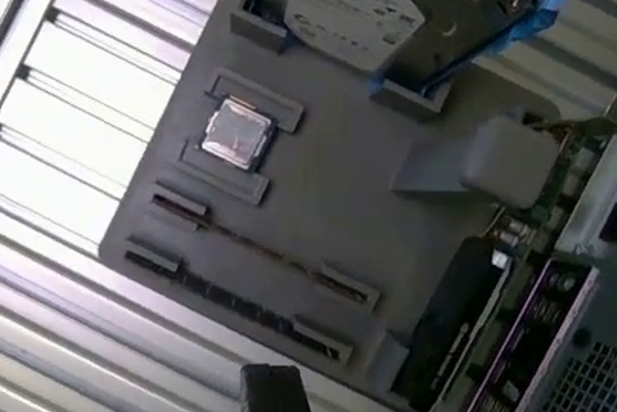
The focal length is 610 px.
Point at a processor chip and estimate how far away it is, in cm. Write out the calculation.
Location: (238, 130)
Edges: (210, 120), (265, 147)
Size in the image = sqrt((265 - 210)^2 + (147 - 120)^2) = 61 px
True size ≈ 3.6 cm
Distance = focal length * true size / size in the image = 610 * 3.6 / 61 = 36.0 cm
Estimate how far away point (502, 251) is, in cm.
29.8
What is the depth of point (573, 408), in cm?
28.4
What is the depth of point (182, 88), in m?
0.363
